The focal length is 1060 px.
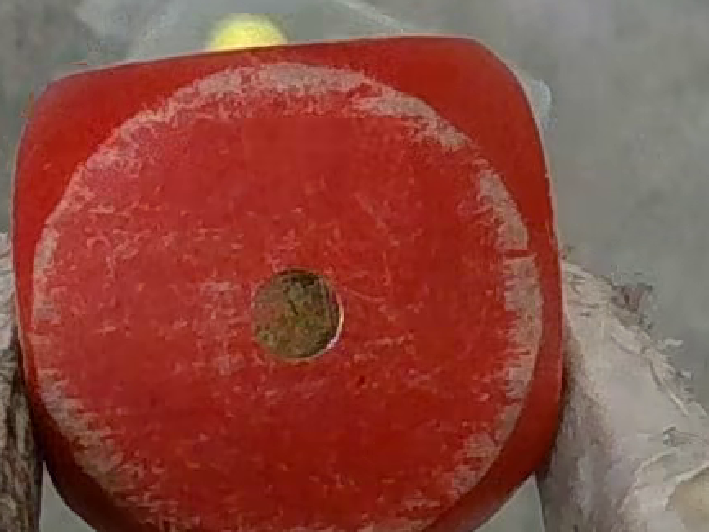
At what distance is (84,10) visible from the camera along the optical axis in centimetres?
84.0

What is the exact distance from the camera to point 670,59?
33.23 inches

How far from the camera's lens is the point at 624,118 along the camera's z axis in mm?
819

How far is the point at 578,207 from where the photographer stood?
785 millimetres

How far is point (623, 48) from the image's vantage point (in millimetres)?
846

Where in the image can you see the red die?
(284, 300)
